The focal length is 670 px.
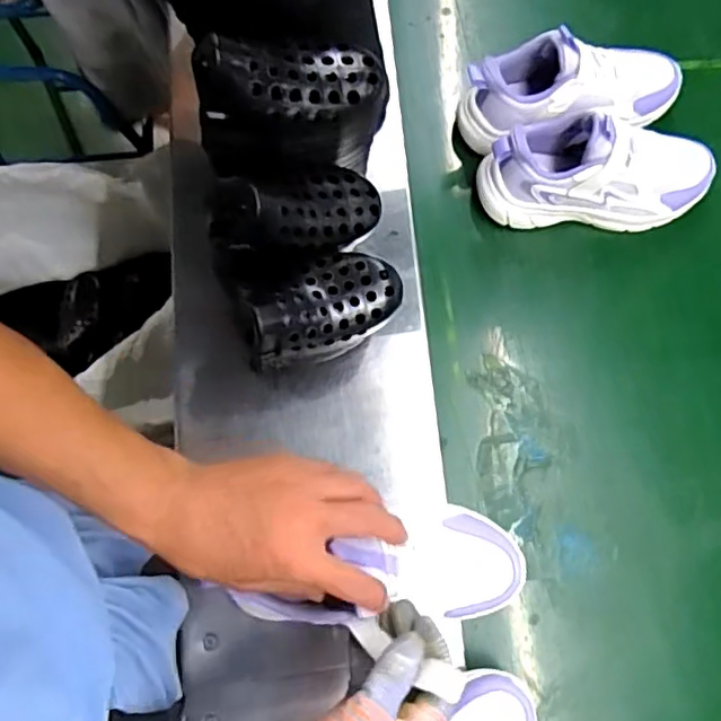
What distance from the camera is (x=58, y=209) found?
1.12m

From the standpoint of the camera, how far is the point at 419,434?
61.6cm

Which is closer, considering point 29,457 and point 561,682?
point 29,457

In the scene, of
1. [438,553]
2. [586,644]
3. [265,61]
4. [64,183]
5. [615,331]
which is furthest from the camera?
[64,183]

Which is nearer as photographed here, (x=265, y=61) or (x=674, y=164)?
(x=265, y=61)

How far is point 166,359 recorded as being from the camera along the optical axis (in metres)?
1.02

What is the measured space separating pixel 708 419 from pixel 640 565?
161 millimetres

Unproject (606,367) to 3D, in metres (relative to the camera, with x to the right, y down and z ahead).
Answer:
(0.250, 0.007, 0.661)

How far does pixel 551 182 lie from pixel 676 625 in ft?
1.40

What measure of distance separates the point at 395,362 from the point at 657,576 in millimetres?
316

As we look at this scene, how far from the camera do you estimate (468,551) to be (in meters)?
0.54

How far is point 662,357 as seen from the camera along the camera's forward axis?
66.0 centimetres

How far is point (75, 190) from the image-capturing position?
1.11 meters

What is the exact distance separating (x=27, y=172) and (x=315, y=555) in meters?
0.94

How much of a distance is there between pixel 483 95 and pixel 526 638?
1.715 ft

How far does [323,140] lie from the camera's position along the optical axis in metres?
0.53

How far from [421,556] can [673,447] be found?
29.2cm

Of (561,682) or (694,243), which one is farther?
(694,243)

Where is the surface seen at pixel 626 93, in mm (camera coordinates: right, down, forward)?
(272, -273, 660)

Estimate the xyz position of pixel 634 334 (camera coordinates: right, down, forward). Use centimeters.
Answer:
(28.1, -2.6, 66.6)

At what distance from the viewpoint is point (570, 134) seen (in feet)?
2.07

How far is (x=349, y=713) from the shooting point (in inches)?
15.56

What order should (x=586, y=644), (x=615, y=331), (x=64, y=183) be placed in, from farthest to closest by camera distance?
(x=64, y=183)
(x=615, y=331)
(x=586, y=644)
